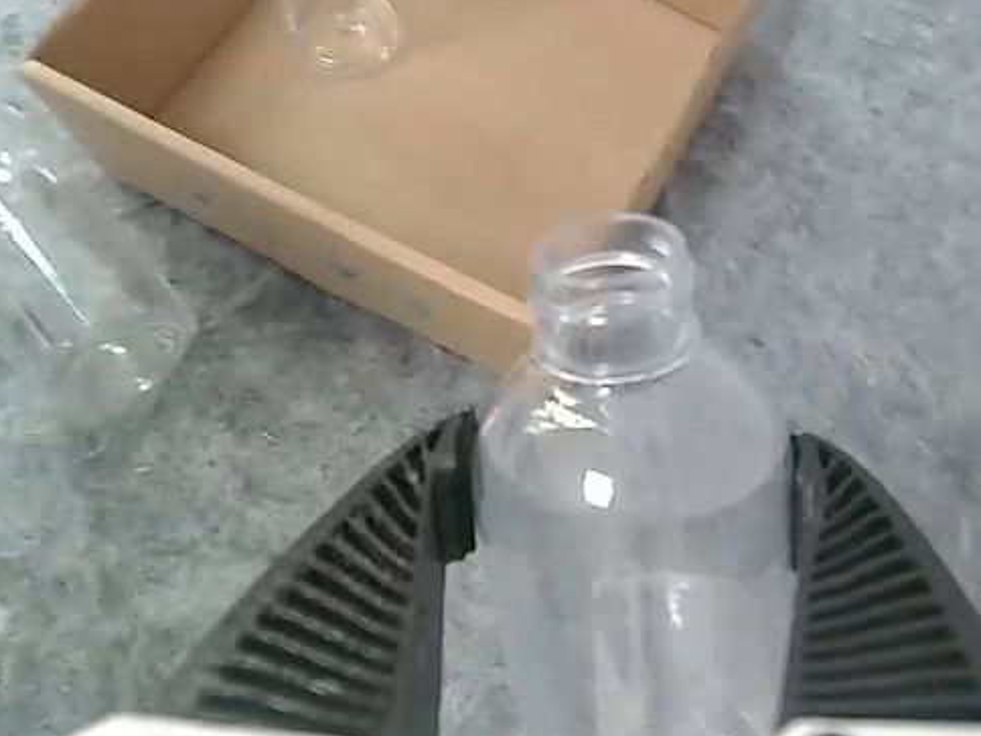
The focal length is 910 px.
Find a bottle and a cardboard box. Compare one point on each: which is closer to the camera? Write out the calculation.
Bottle: at (633, 469), depth ~ 12.5 cm
Cardboard box: at (548, 92), depth ~ 31.4 cm
Comparison: 12.5 < 31.4
Answer: bottle
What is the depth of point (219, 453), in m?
0.253
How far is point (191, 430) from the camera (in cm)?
25.4
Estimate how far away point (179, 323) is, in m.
0.266
